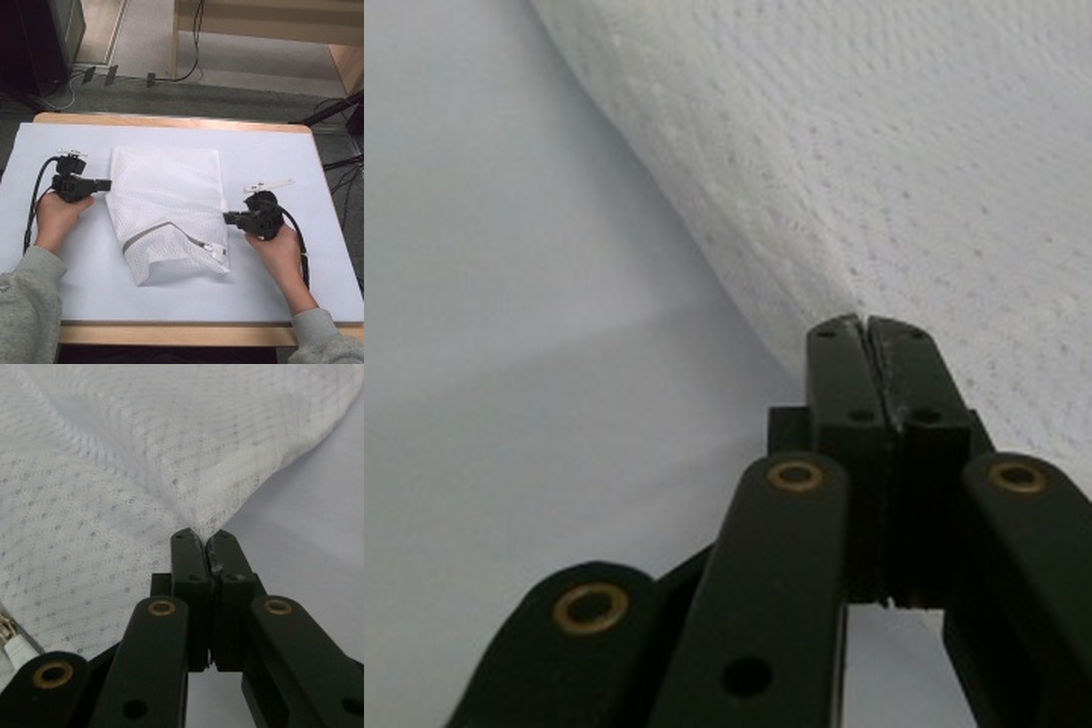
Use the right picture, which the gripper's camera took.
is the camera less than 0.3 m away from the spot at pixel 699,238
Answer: yes
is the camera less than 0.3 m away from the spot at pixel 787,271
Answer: yes
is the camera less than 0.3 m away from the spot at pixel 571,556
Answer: yes
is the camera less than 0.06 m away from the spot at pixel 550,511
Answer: no
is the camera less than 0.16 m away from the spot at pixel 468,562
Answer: yes
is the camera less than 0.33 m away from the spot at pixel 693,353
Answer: yes
